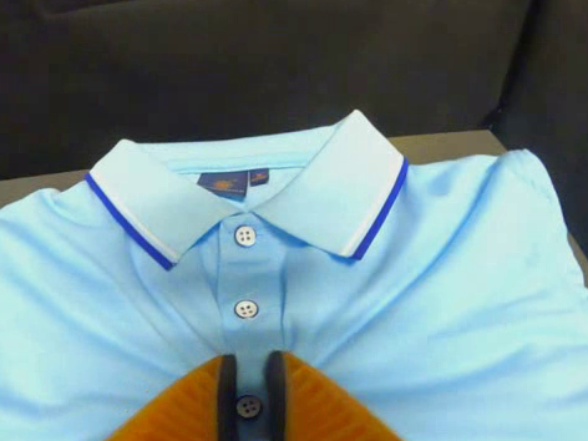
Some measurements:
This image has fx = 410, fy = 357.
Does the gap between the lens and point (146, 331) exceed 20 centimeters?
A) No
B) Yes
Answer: A
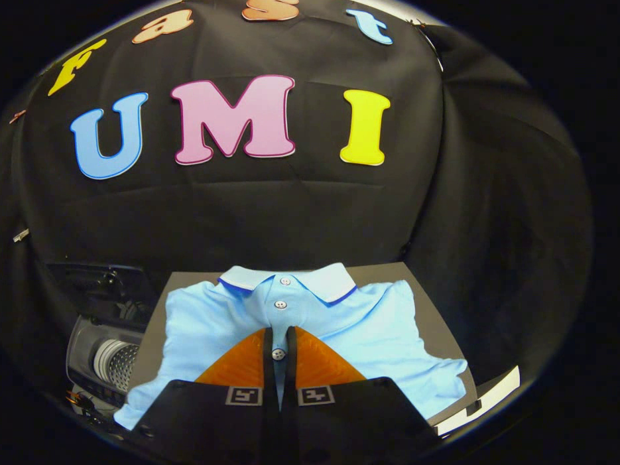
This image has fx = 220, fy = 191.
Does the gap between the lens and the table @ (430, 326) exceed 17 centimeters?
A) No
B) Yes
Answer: B
